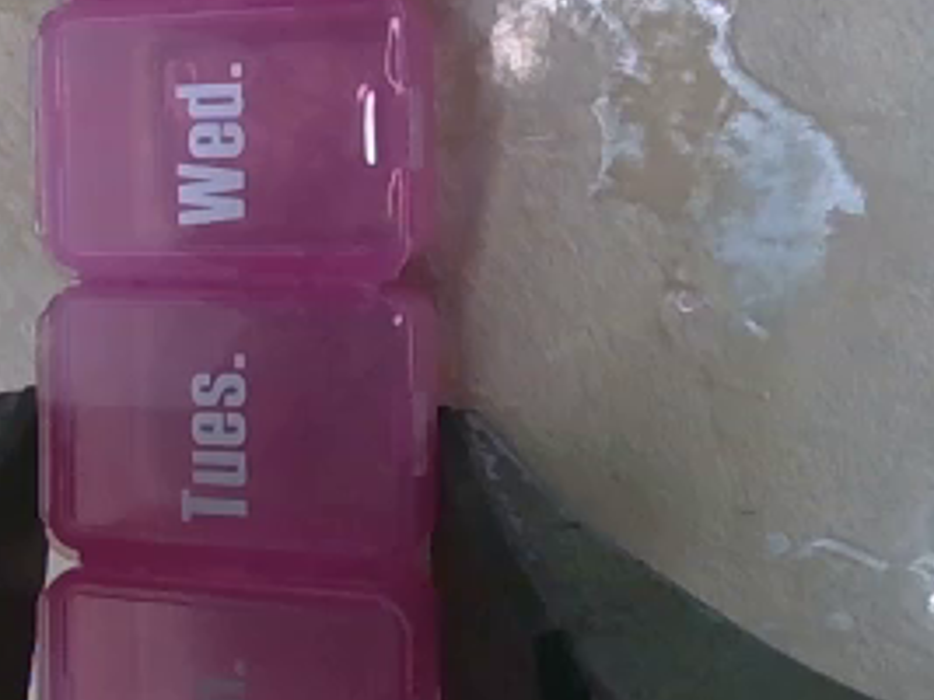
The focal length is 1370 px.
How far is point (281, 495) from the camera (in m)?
0.130
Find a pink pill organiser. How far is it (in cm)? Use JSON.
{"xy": [236, 432], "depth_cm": 13.1}
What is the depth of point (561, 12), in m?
0.144
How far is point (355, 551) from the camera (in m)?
0.128
